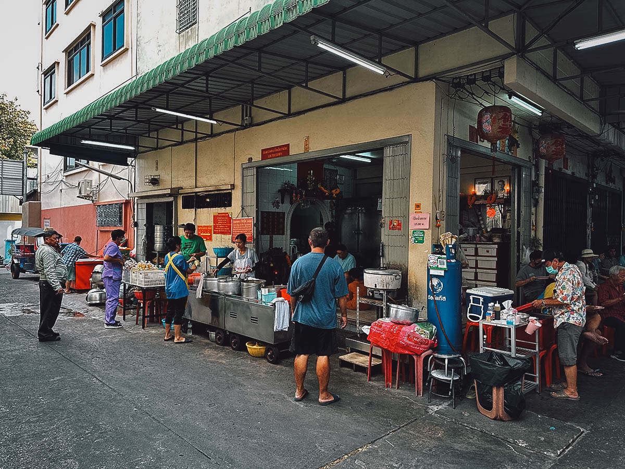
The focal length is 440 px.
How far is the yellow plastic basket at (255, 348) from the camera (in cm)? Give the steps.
Edges: (246, 347), (265, 347)
Real size ≈ 30.6 cm
Size in pixels = 265 - 246 = 19 px
Depth = focal length * real size / size in pixels = 440 * 30.6 / 19 = 708.6 cm
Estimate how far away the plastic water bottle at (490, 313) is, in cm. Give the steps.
Edges: (490, 302), (490, 321)
Real size ≈ 23.7 cm
Size in pixels = 321 - 302 = 19 px
Depth = focal length * real size / size in pixels = 440 * 23.7 / 19 = 548.8 cm
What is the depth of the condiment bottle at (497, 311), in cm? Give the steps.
Edges: (496, 301), (495, 320)
Real size ≈ 24.1 cm
Size in pixels = sqrt((496 - 495)^2 + (320 - 301)^2) = 19 px
Depth = focal length * real size / size in pixels = 440 * 24.1 / 19 = 558.1 cm
